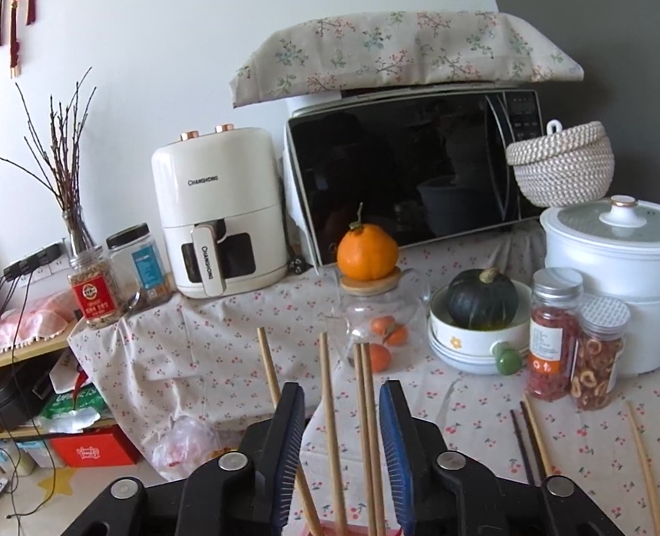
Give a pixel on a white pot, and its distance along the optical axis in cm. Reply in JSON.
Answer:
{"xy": [625, 278], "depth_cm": 28.8}

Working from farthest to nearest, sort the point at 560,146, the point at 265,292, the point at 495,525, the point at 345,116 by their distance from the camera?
the point at 265,292 > the point at 345,116 > the point at 560,146 > the point at 495,525

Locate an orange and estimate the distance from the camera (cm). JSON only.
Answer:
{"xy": [368, 253], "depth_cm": 45.2}

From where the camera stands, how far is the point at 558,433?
299 millimetres

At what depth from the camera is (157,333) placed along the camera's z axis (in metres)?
0.607

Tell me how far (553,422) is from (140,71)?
105.3cm

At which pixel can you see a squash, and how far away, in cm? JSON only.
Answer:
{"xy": [480, 297], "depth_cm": 42.8}

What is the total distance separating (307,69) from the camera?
1.499 ft

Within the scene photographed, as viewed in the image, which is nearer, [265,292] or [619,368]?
[619,368]

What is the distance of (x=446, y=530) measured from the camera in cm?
5.9

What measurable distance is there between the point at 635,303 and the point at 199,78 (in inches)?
36.55

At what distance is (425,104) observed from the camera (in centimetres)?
52.3

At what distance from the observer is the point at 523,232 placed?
2.173 ft

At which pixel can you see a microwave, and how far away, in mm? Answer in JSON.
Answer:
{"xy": [414, 170], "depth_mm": 563}

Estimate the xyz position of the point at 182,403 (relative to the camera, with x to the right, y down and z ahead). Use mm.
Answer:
(-290, 259, 623)

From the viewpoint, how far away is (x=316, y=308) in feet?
2.129

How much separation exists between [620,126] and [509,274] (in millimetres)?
405

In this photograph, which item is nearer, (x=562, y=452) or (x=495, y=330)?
(x=562, y=452)

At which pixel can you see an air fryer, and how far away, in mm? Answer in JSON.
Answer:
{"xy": [219, 209], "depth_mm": 590}

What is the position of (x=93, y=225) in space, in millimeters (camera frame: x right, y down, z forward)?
(-627, -122, 802)

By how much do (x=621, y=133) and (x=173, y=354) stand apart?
97.6 centimetres

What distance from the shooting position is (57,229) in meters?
0.795
